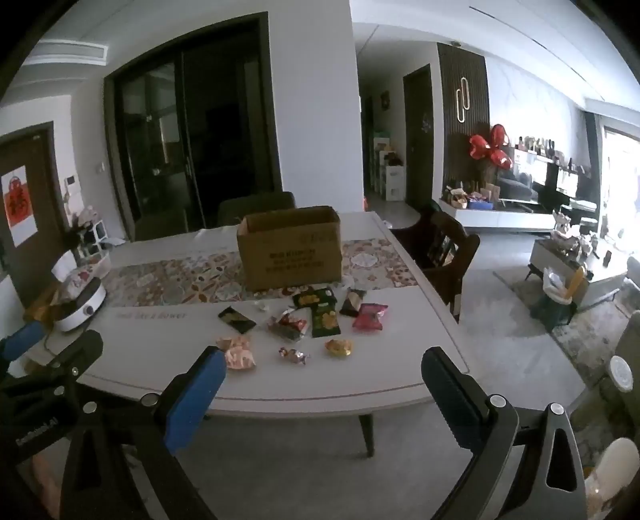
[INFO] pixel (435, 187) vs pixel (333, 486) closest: Pixel (333, 486).
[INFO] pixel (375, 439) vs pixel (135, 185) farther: Pixel (135, 185).
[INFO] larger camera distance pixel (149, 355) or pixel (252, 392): Pixel (149, 355).
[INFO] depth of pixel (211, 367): 0.095 m.
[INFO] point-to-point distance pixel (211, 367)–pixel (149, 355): 0.452 m.
